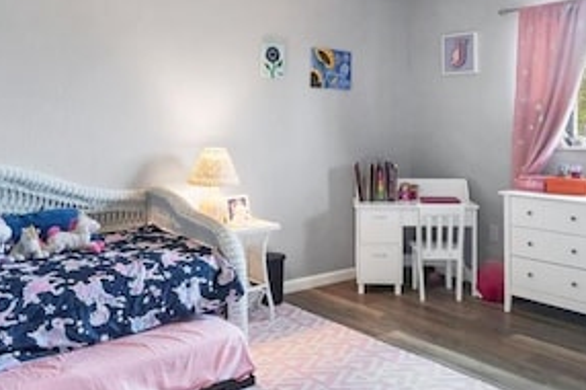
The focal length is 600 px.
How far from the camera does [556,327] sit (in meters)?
3.99

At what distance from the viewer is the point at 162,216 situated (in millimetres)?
3855

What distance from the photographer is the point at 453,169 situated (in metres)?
5.11

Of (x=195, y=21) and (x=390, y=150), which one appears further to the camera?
(x=390, y=150)

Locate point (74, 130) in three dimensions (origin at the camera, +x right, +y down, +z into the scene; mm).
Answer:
(-1352, -417, 3755)

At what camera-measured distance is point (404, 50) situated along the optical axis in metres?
5.37

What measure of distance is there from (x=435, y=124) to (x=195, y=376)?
3199 mm

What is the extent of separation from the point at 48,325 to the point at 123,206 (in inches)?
54.0

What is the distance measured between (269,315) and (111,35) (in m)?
2.12

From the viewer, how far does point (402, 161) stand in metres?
5.49

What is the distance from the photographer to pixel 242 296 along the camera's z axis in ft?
10.4

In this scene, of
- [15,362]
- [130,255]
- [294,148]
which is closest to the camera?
[15,362]

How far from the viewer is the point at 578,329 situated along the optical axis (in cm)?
394

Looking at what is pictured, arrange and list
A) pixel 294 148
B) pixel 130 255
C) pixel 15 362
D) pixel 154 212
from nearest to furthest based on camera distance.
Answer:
pixel 15 362 → pixel 130 255 → pixel 154 212 → pixel 294 148

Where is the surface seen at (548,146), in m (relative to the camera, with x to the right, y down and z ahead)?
(1.83, -0.36, 4.30)

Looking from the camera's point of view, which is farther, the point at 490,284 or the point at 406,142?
the point at 406,142

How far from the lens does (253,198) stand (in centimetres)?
460

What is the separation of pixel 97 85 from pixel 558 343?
127 inches

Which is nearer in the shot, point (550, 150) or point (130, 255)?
point (130, 255)

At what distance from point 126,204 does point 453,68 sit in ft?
9.41

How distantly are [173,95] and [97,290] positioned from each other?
1745 millimetres

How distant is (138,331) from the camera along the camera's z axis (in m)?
2.88

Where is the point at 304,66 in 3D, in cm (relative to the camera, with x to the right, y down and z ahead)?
(9, -104, 474)
